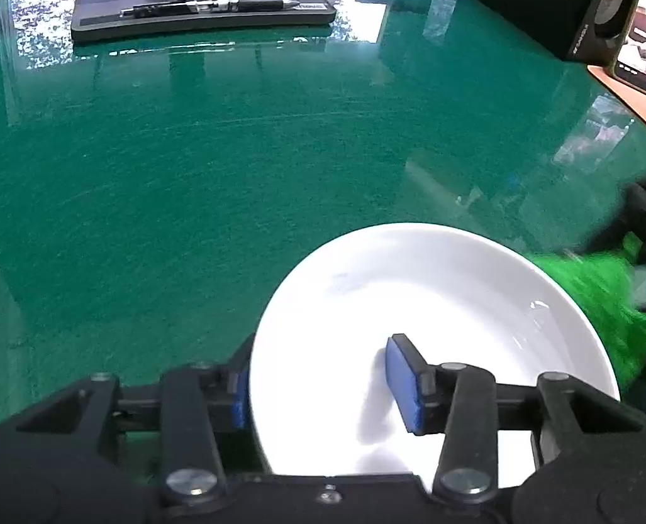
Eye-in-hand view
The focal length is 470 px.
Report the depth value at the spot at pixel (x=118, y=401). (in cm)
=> 9.0cm
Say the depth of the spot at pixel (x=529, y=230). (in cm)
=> 24.3cm
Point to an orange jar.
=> orange jar not found
